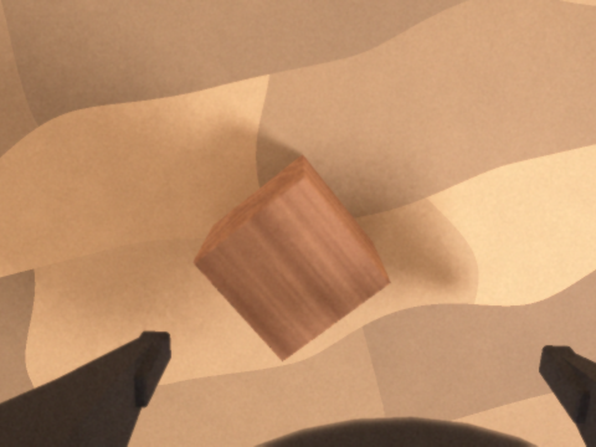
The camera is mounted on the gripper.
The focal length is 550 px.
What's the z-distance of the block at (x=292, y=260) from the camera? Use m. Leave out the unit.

0.12

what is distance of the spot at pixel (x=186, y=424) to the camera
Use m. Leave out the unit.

0.16

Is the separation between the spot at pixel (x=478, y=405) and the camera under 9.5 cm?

No.

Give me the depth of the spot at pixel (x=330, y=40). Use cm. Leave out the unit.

13

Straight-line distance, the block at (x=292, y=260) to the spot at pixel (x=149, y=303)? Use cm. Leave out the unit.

5

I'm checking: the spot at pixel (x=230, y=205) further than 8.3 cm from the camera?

Yes.

